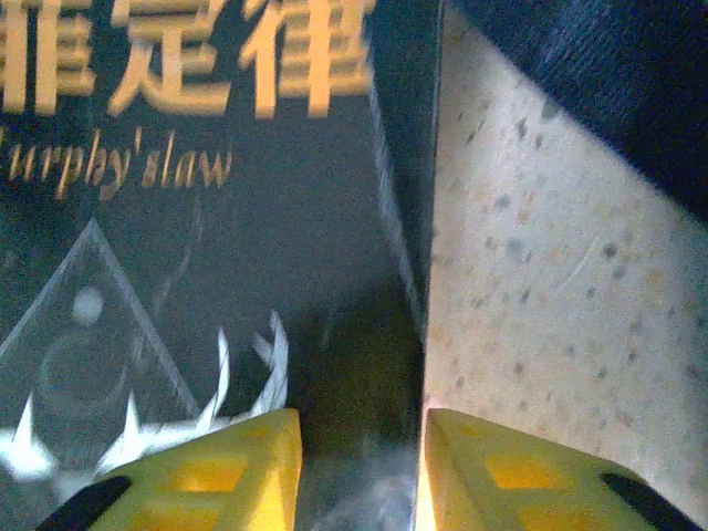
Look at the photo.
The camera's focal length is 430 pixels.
Please report the distance between the lens and pixel <337, 134>. A rough figure will do.
Depth: 8 centimetres.

Please report the distance between the lens and pixel <487, 335>. A rough figure will do.
Depth: 9 centimetres.

Please report the distance between the lens and pixel <532, 82>. A rough figure will do.
Depth: 8 centimetres.

Please report the distance between the lens and pixel <125, 332>. A rough figure will do.
Depth: 9 centimetres.

